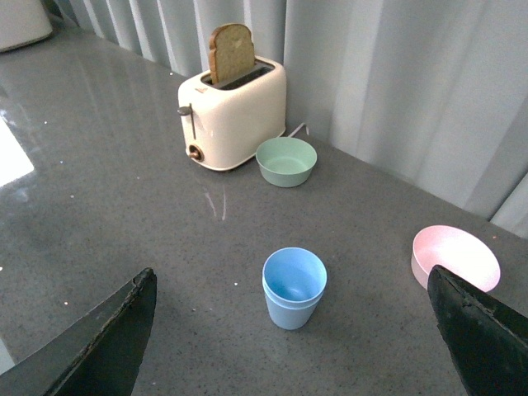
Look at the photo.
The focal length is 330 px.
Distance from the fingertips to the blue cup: 347 millimetres.
